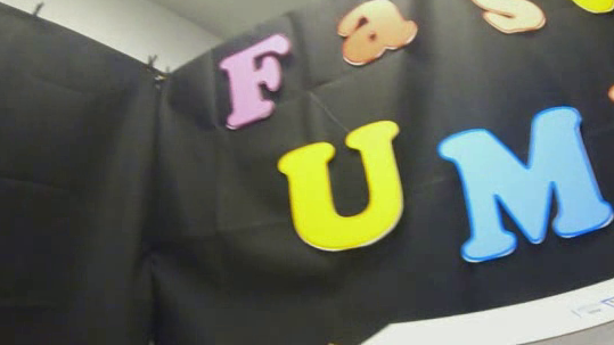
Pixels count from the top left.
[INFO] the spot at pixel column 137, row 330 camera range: 35.0 inches
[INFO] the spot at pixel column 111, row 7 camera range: 66.1 inches
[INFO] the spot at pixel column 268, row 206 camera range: 37.7 inches
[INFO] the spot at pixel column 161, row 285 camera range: 39.3 inches
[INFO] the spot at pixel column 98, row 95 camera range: 43.1 inches
